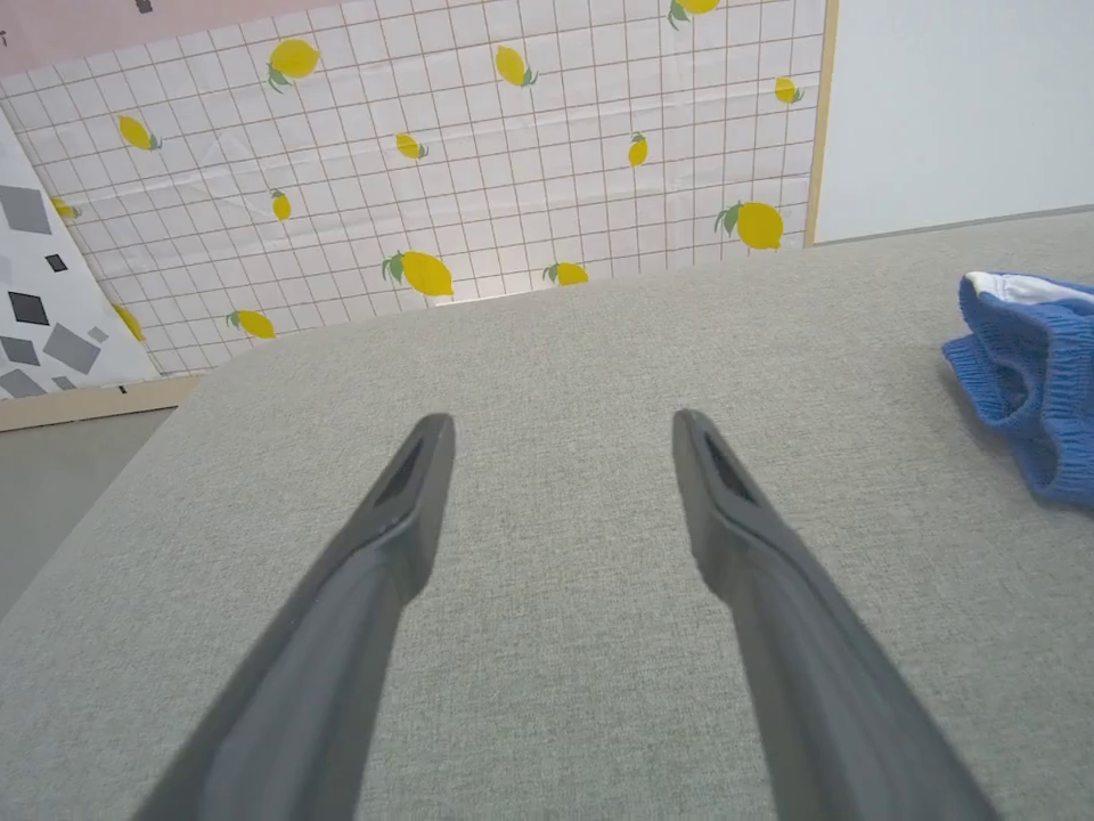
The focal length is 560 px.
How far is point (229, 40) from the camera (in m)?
0.775
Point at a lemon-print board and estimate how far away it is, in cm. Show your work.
Pixel: (332, 163)
Endpoints: (58, 211), (822, 58)
Size in the image = sqrt((822 - 58)**2 + (211 - 58)**2) = 779 px
Physical size ~ 124.2 cm
Distance from the camera = focal length * physical size / size in the image = 560 * 124.2 / 779 = 89.3 cm
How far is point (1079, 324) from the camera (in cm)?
21.4
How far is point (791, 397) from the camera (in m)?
0.299
